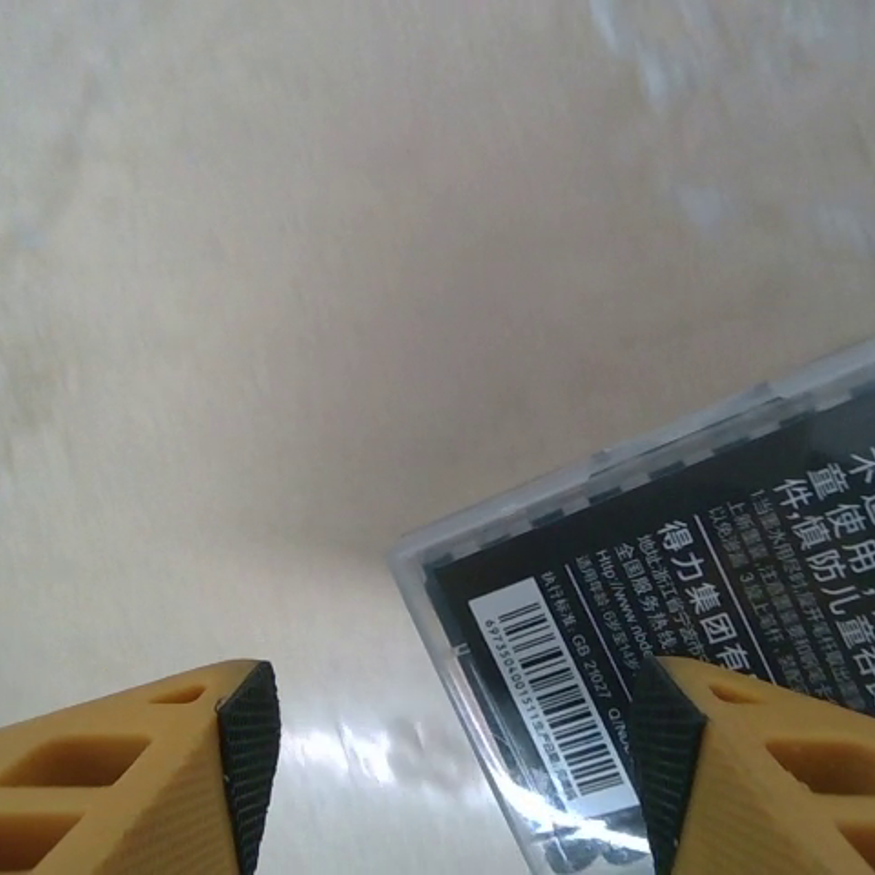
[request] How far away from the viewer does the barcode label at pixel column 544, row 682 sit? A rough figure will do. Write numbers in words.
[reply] Ten centimetres.
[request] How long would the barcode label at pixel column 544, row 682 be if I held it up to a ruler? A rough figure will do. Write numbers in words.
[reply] Four centimetres.
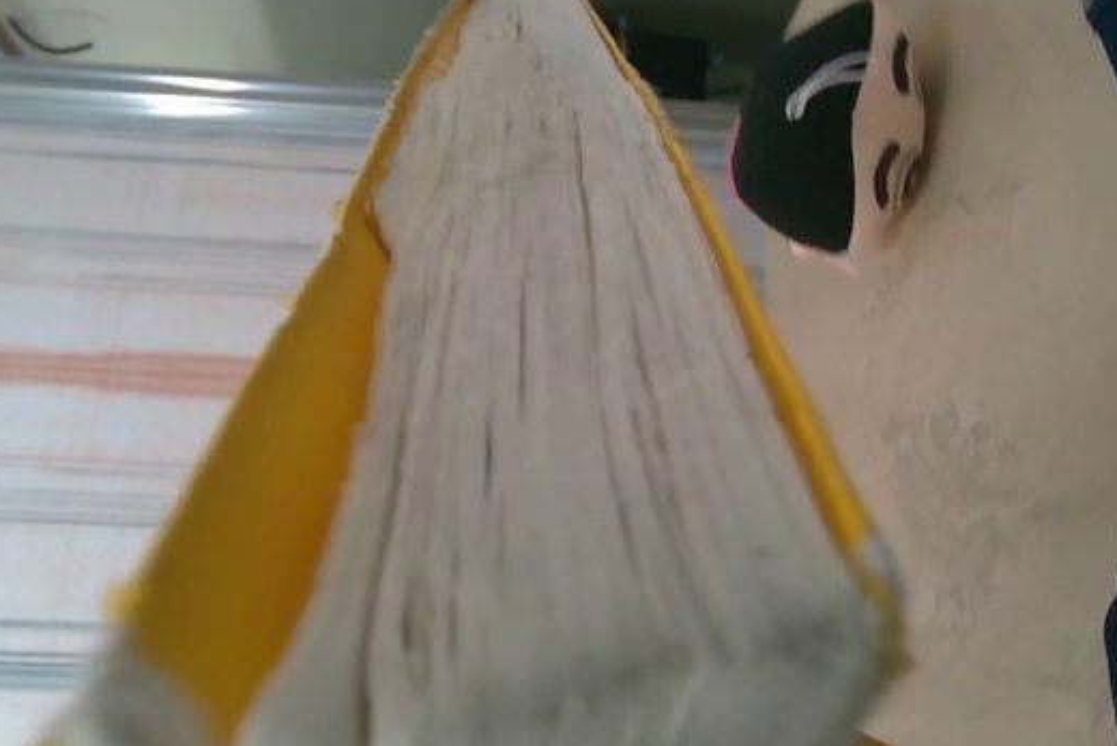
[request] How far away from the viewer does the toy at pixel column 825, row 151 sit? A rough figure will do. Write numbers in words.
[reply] Forty-one centimetres.
